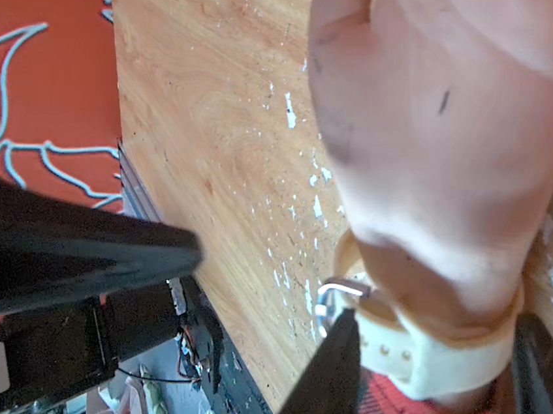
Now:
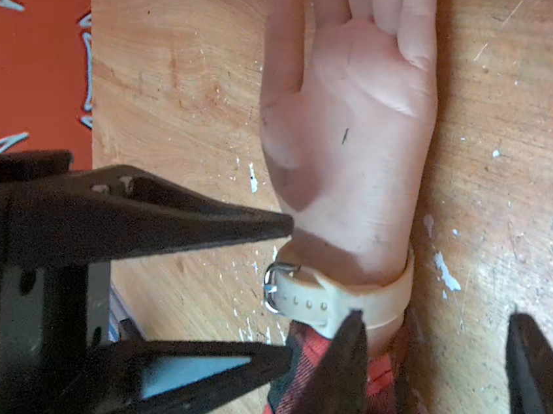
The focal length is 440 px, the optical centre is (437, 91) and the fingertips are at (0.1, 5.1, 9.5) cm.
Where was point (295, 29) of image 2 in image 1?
out of view
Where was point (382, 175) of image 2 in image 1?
[504, 172]
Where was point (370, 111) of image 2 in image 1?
[491, 68]
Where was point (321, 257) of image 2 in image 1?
[401, 276]
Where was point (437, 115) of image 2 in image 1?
out of view
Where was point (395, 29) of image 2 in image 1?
out of view
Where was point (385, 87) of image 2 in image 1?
[521, 32]
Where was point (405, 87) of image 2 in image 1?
out of view
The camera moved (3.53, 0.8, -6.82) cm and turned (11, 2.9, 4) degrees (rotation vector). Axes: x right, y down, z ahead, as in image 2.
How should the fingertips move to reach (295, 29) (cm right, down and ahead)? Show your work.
Match in image 1: out of view, so can't triangulate
Depth ≈ 20.7 cm
Right of the camera ≈ -6.7 cm
Down from the camera ≈ -2.7 cm
Offset = (right, down, depth) − fingertips = (-6.7, -2.7, 20.7) − (0.1, 5.1, 9.5) = (-6.8, -7.8, 11.2) cm
Would closing now pinch that exact spot? no
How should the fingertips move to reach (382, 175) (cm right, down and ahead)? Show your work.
Match in image 1: (504, 172)
Lens distortion: small
Without the rotation = (504, 172) rotated by (-11, -2.9, -4) degrees = (493, 258)
Shift in x = 493 − 382 = 111 px
Pixels from centre = 493 − 437 = 56 px
Depth = (focal length × move right − pixels from centre × move ahead) / shift = (440 × 3.53 − 56 × (-6.82)) / 111 = (1553.2 − (-381.92)) / 111 = 1935.12 / 111 = 17.4 cm
Right of the camera ≈ -2.2 cm
Down from the camera ≈ 3.1 cm
Offset = (right, down, depth) − fingertips = (-2.2, 3.1, 17.4) − (0.1, 5.1, 9.5) = (-2.3, -2.0, 7.9) cm
Would closing now pinch that exact spot? no
